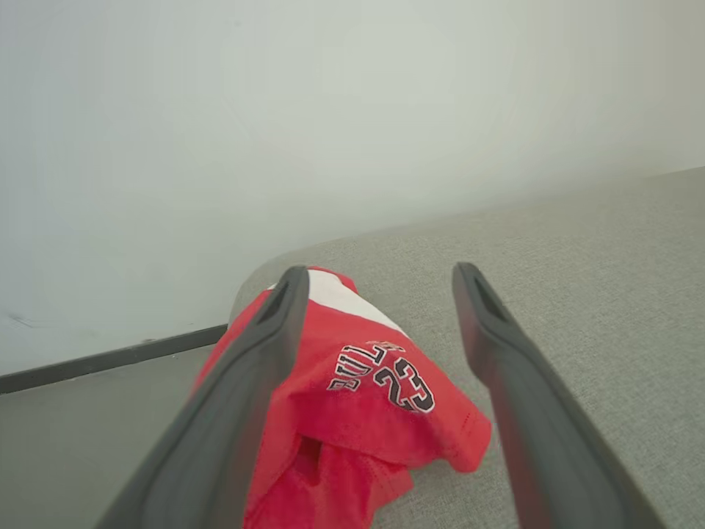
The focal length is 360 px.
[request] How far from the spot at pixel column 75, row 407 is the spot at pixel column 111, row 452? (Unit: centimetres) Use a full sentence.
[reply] The Euclidean distance from the spot at pixel column 111, row 452 to the spot at pixel column 75, row 407 measures 16.7 cm.
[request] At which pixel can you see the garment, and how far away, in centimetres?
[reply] column 369, row 390, 19.2 cm
